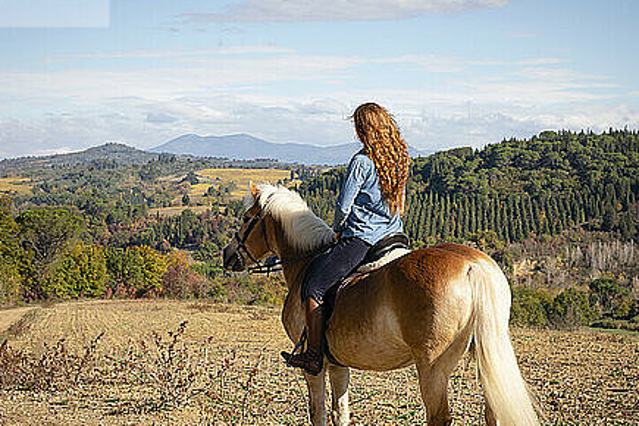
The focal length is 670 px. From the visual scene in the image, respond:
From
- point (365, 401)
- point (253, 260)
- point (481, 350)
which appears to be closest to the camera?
point (481, 350)

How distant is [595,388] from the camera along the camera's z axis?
12.6 metres

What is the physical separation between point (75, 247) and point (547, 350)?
3484 cm

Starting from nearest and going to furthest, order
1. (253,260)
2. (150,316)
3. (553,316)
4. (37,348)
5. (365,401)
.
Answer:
(253,260)
(365,401)
(37,348)
(150,316)
(553,316)

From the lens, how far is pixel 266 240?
23.0 feet

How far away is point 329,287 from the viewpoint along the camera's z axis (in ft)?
19.2

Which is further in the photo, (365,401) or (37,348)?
(37,348)

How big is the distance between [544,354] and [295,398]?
979 cm

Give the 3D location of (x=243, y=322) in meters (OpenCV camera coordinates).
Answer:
(-3.04, 4.37, 26.95)

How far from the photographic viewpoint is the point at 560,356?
17.9m

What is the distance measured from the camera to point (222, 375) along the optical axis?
12.9 m

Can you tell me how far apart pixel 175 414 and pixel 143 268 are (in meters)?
38.6

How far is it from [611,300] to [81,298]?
46.3m

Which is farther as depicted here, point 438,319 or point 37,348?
point 37,348

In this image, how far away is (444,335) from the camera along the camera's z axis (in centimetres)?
511

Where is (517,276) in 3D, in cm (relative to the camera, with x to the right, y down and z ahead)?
(2330, 751, 7886)

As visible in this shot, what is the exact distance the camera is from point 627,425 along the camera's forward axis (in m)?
9.21

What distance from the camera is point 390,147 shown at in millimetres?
5840

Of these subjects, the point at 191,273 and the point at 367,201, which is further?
the point at 191,273

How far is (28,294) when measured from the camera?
41.9 meters

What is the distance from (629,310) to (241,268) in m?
50.8

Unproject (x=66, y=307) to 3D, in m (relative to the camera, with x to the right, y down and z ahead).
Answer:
(-11.89, 4.46, 31.92)

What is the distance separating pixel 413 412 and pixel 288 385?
3.14 m
